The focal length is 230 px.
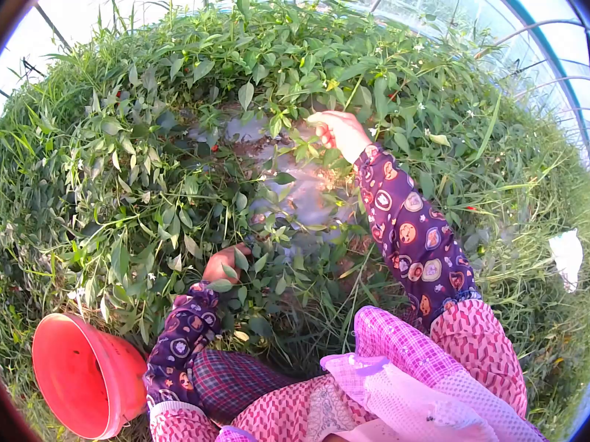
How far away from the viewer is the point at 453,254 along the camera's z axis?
0.268 metres

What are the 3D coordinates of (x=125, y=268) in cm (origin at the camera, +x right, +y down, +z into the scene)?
(-30.7, 8.5, 31.8)

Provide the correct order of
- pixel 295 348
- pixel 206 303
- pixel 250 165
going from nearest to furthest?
pixel 206 303, pixel 295 348, pixel 250 165

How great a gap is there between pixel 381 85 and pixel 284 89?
277 mm

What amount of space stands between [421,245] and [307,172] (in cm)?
49.2

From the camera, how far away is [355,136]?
0.374m

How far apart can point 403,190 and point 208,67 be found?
0.484m

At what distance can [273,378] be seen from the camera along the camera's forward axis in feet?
1.078

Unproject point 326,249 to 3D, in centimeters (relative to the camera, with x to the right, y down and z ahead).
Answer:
(8.1, 7.5, 58.5)

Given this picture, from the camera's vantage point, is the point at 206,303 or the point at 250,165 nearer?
the point at 206,303

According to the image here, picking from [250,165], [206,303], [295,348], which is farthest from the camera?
[250,165]

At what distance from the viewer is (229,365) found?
0.954ft

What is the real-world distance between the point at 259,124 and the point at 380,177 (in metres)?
0.590

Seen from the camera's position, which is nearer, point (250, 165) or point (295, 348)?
point (295, 348)

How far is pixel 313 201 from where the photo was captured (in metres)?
0.698

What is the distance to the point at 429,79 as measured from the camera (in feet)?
1.366

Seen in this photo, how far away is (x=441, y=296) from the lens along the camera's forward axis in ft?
0.746

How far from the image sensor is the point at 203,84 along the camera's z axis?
2.137 feet

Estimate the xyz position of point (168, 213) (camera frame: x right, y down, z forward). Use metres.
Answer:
(-0.264, -0.015, 0.418)

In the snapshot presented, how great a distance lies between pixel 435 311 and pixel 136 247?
0.589 m

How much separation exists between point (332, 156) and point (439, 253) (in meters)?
0.329

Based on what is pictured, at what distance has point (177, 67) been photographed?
0.365 meters
